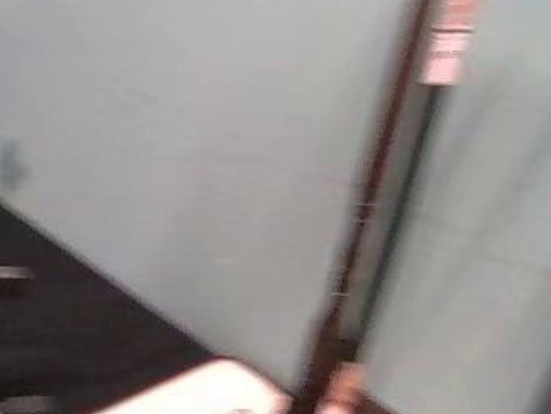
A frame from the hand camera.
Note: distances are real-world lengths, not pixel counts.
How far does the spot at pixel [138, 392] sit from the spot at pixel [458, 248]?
0.307 metres

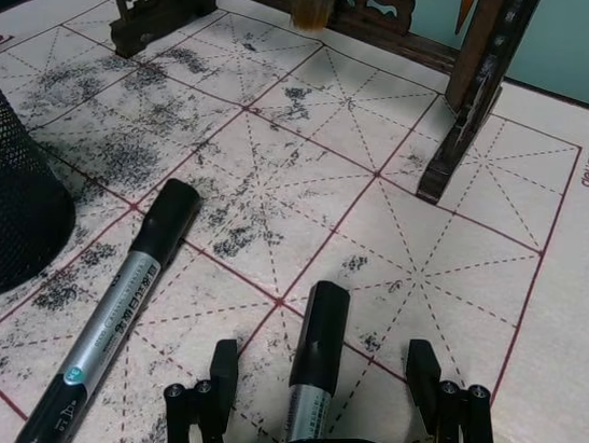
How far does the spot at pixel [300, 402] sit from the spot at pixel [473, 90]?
0.167 metres

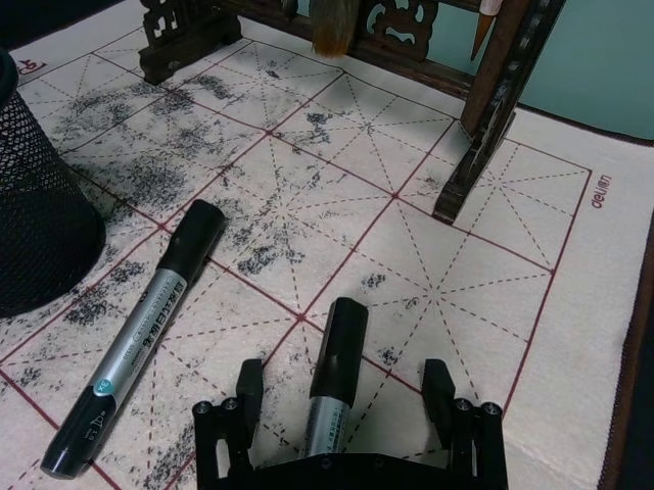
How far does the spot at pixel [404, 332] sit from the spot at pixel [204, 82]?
0.251 metres

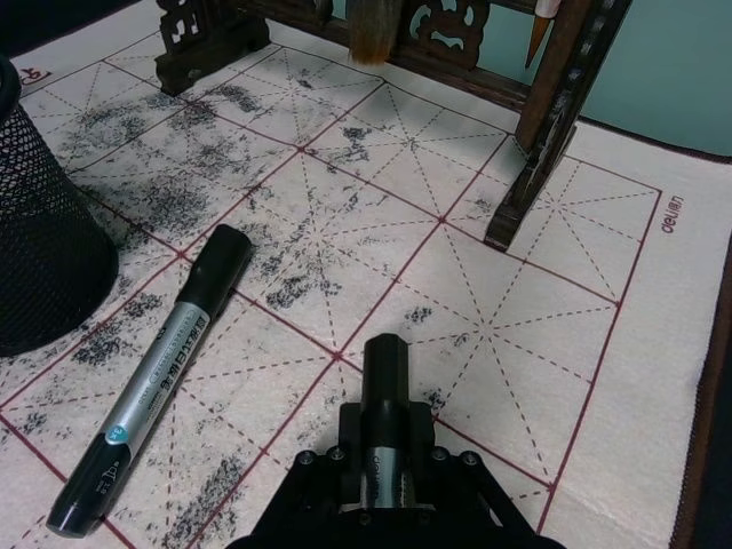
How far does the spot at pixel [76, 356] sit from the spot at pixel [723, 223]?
0.339 metres

